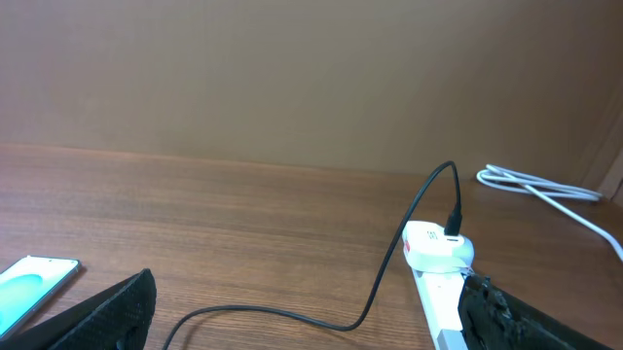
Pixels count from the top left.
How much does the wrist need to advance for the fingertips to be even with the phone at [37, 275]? 18.0 centimetres from the fingertips.
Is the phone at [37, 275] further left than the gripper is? yes
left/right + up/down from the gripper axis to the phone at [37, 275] It's 28.4 centimetres left and 16.1 centimetres down.
